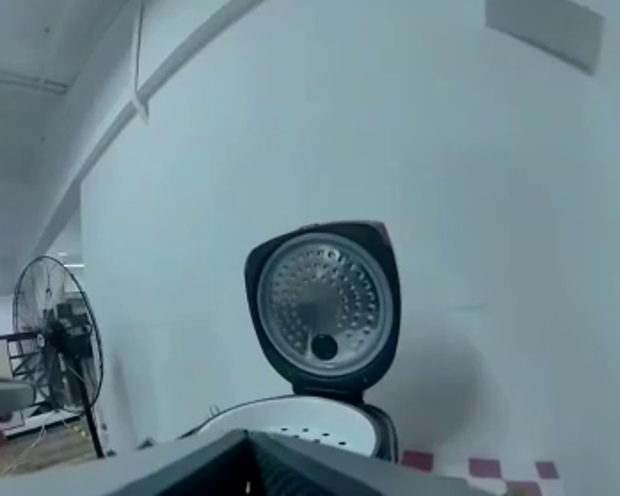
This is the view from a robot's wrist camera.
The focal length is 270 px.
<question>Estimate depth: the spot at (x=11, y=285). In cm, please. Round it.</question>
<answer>334 cm</answer>
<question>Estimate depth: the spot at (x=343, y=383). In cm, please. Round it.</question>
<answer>39 cm</answer>
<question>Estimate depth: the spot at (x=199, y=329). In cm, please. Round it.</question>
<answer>81 cm</answer>
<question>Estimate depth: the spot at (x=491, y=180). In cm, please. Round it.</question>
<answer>48 cm</answer>
